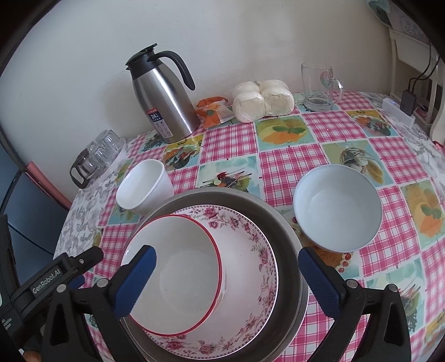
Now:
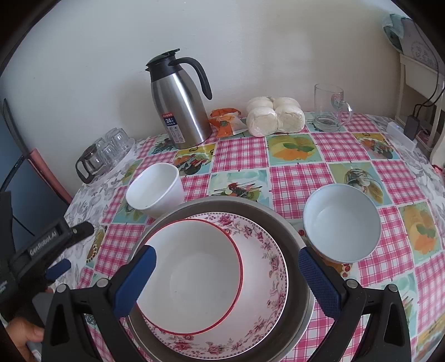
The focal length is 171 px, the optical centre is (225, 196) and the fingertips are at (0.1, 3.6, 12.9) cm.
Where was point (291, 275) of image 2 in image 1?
[281, 268]
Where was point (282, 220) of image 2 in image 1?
[271, 209]
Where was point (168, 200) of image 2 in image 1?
[155, 196]
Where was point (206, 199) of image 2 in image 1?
[191, 192]
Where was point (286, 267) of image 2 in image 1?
[275, 260]
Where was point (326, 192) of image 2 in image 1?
[320, 174]
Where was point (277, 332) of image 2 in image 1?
[270, 330]
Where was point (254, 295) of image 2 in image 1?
[245, 291]
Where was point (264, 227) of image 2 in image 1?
[250, 218]
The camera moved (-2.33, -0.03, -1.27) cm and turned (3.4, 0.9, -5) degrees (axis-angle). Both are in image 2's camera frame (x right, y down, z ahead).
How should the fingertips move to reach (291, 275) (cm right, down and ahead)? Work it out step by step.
In image 1: (281, 268)
Lens distortion: too large to triangulate
Depth ≈ 15.4 cm
Right of the camera ≈ 6.8 cm
Down from the camera ≈ 8.1 cm
From the fingertips = (right, down, depth) − fingertips = (6.8, 8.1, 15.4) − (0.1, 3.6, 12.9) = (6.7, 4.5, 2.5) cm
Between the fingers? no
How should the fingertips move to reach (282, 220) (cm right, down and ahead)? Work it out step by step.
In image 1: (271, 209)
Lens distortion: too large to triangulate
Depth ≈ 19.0 cm
Right of the camera ≈ 6.7 cm
Down from the camera ≈ 2.9 cm
From the fingertips = (right, down, depth) − fingertips = (6.7, 2.9, 19.0) − (0.1, 3.6, 12.9) = (6.6, -0.7, 6.1) cm
Between the fingers? no
